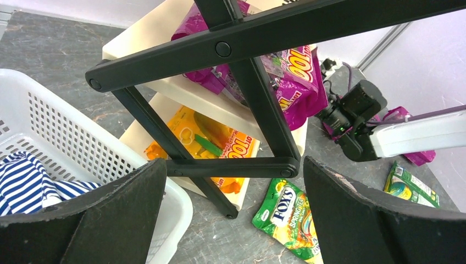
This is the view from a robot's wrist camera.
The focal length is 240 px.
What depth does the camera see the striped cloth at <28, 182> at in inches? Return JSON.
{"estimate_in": 12.0}
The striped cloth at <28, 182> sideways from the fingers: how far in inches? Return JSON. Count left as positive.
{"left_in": 10.5}
